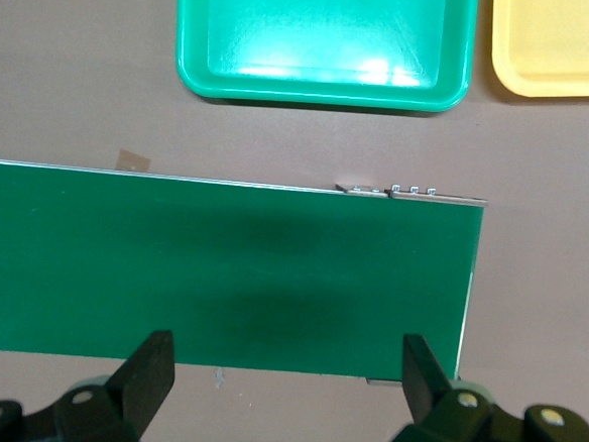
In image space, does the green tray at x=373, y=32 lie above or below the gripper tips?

In the 2D image, the green tray at x=373, y=32 is above the gripper tips.

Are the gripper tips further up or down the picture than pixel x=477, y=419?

In the picture, the gripper tips appear further up.

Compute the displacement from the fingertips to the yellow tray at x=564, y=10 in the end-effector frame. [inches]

About 9.4in to the right, 8.3in up and 8.4in forward.

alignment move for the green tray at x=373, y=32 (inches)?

Translate 2.5in to the right and 7.4in up.

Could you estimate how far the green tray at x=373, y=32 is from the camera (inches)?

About 13.8in from the camera.

